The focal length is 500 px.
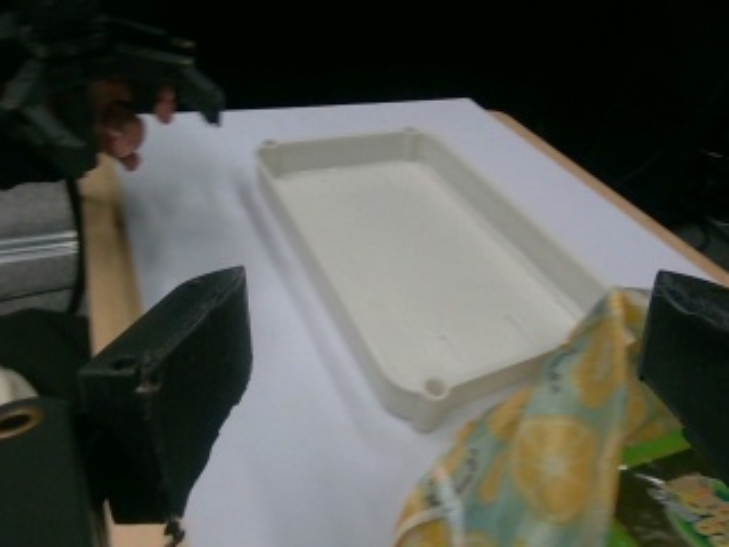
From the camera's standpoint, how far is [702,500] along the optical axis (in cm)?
25.8

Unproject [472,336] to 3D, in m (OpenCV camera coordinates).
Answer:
(0.082, 0.047, 0.370)

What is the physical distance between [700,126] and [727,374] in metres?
1.601

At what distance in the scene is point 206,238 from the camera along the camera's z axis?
0.428 metres

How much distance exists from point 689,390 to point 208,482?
0.257 metres

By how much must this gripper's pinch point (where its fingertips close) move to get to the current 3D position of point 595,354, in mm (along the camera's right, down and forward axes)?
(100, 34, 129)

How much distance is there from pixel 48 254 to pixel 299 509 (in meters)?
1.277

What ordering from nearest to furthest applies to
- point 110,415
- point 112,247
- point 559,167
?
point 110,415 < point 112,247 < point 559,167

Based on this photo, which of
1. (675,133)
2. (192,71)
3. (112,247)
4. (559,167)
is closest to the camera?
(192,71)

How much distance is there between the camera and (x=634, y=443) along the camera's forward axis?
0.287 metres

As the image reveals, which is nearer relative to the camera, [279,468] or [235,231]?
[279,468]

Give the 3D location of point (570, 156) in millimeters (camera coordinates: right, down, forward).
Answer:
(725, -412, 1692)

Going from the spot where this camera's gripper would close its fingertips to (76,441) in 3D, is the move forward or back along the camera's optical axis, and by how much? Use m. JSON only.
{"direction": "back", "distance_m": 0.053}

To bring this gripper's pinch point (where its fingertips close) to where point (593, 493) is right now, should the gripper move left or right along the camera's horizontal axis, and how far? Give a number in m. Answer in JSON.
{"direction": "right", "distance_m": 0.077}

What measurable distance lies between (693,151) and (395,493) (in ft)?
5.057

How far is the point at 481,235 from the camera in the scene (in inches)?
18.60

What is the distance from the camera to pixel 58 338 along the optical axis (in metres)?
0.374

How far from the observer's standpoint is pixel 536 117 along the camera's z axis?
1680mm

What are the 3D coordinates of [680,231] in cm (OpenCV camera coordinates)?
(113.4, -15.2, 170.1)

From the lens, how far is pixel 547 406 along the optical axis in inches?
9.38

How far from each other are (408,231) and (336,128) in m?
0.219

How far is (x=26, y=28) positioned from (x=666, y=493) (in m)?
0.458

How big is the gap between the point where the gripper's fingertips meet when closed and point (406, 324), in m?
0.264

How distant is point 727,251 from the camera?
1631 mm

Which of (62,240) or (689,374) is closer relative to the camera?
(689,374)

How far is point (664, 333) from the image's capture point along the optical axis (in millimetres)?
81

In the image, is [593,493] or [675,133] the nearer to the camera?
[593,493]
